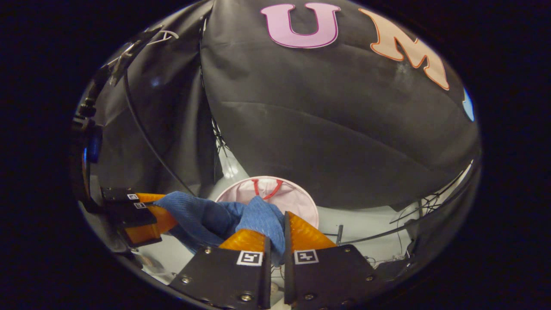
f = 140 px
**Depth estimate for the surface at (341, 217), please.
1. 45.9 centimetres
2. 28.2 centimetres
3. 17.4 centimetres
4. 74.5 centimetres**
4.

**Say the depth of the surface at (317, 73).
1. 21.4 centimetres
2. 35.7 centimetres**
2.

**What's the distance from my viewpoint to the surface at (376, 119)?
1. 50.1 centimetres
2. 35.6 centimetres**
2.

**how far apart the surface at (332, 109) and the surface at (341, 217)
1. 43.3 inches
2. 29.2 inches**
2.

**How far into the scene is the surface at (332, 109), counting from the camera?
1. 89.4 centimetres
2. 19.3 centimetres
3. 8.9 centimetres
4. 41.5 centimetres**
4.

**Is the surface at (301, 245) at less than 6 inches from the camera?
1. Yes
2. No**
1.

